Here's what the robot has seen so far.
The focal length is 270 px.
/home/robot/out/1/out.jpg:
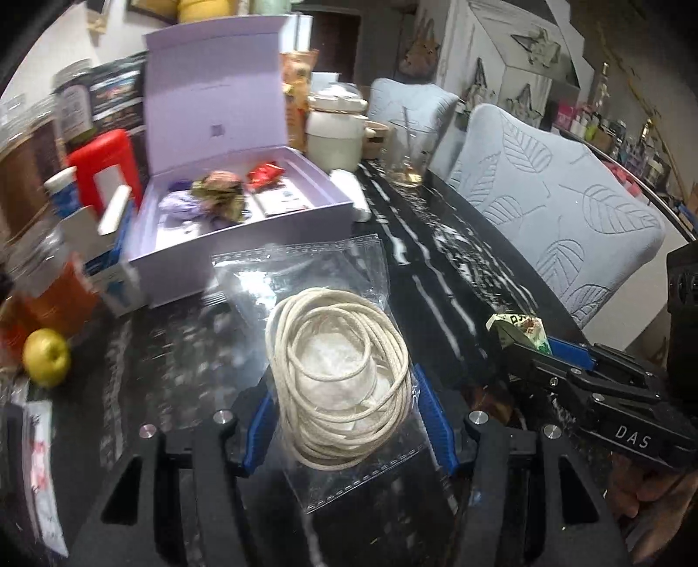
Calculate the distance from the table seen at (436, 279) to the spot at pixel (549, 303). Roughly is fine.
About 17 cm.
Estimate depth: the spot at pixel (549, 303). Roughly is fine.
About 28 cm.
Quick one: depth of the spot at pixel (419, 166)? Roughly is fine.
About 41 cm.
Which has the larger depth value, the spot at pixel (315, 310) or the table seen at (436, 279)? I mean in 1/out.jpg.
The table seen at (436, 279).
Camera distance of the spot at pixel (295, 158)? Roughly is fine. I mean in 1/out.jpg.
About 36 cm.
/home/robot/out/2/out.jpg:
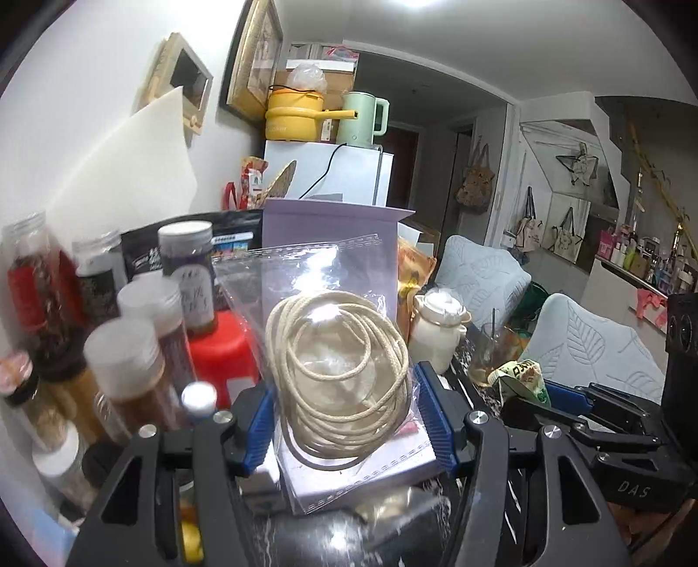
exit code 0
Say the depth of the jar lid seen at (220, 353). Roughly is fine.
About 26 cm.
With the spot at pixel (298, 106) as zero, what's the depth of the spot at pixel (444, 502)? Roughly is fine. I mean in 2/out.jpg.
About -54 cm.
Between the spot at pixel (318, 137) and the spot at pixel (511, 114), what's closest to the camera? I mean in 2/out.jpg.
The spot at pixel (318, 137).
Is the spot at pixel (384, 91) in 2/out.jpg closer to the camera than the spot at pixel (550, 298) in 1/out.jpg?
No.
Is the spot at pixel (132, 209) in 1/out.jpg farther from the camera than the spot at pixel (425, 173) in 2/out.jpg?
No.
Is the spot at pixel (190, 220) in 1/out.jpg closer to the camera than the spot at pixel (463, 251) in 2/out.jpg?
Yes.
